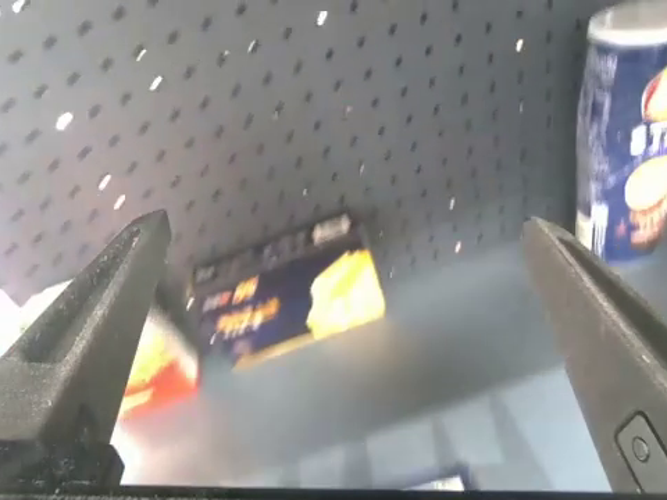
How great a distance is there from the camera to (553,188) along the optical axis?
0.46 meters

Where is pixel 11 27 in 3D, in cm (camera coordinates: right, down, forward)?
(-20.0, -13.9, 27.2)

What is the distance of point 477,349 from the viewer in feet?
1.29

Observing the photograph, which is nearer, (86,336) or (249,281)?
(86,336)

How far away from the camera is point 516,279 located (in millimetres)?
440

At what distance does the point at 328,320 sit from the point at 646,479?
358 millimetres

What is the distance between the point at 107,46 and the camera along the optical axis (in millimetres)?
291

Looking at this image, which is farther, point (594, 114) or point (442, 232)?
point (442, 232)

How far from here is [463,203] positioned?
0.44 metres

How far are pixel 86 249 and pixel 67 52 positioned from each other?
157 mm

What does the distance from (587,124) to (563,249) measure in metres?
0.29

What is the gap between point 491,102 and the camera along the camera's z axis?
1.266ft

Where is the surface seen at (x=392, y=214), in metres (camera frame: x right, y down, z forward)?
(0.054, -0.033, 0.428)

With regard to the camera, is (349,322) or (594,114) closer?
(594,114)

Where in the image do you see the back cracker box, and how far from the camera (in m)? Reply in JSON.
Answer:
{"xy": [286, 290], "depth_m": 0.400}

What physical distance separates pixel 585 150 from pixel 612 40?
0.08m

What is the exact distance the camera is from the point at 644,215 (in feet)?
1.25

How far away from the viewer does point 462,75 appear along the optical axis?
0.37 m
